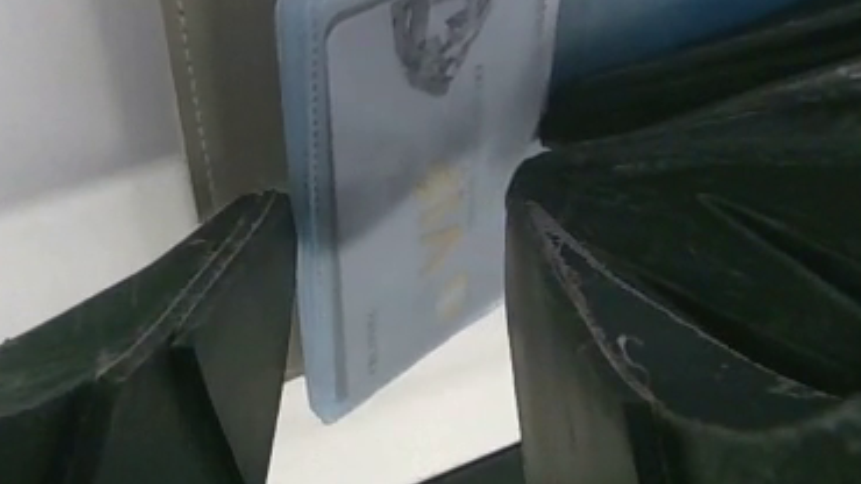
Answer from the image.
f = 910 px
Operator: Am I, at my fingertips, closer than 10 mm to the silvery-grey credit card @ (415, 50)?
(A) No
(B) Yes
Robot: A
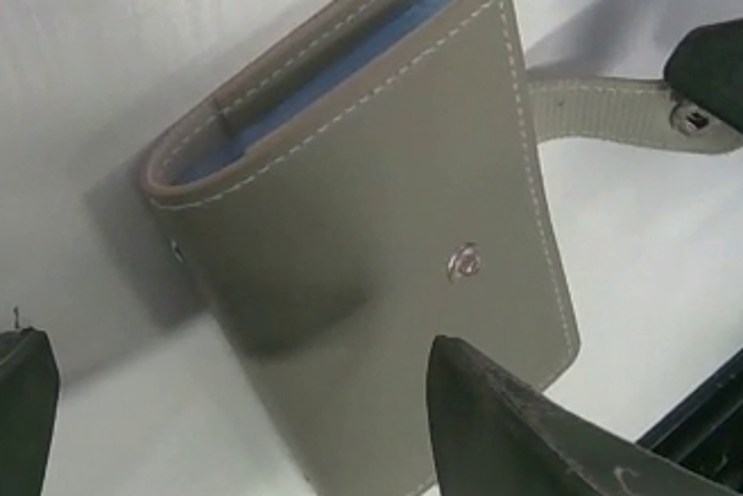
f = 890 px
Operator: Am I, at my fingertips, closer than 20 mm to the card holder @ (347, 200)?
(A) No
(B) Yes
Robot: A
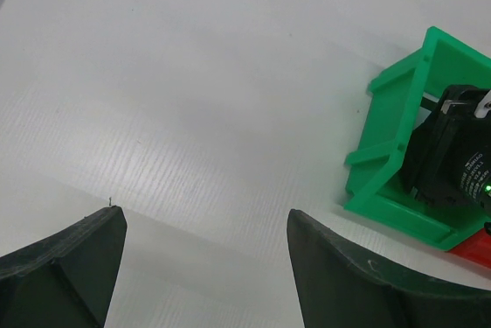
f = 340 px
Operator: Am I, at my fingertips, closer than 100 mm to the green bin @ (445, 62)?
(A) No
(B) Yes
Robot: A
